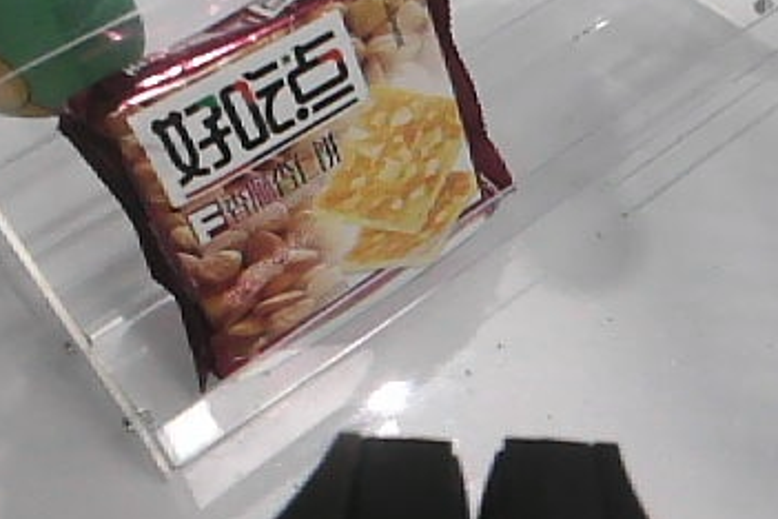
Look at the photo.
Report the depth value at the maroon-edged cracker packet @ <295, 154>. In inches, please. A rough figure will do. Depth: 15 in.
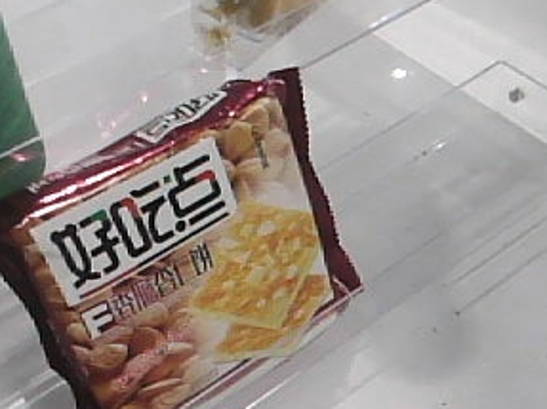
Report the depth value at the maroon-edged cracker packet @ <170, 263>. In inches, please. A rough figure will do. Depth: 15 in.
